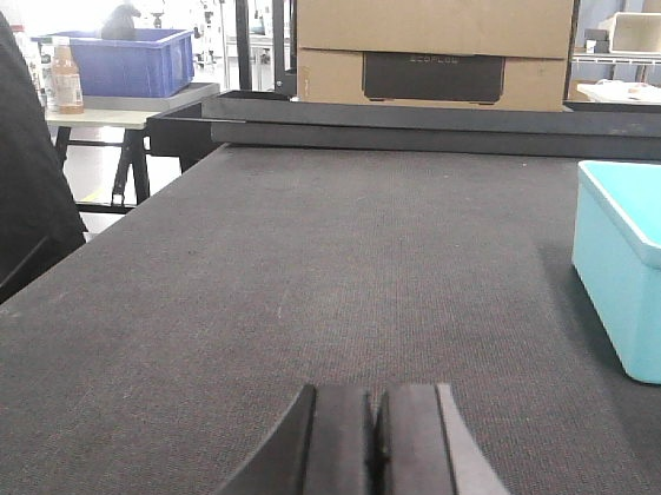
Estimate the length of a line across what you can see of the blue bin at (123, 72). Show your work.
Real size ≈ 13.7 cm
Endpoints: (123, 40), (123, 96)
Size in pixels = 96 - 40 = 56 px
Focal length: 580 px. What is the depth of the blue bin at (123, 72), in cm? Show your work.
Distance = focal length · real size / size in pixels = 580 · 13.7 / 56 = 141.9 cm
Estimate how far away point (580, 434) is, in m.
0.335
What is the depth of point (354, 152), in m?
0.988
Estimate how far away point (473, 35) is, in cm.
96.8
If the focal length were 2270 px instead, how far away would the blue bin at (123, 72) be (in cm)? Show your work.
Distance = focal length · real size / size in pixels = 2270 · 13.7 / 56 = 555.3 cm
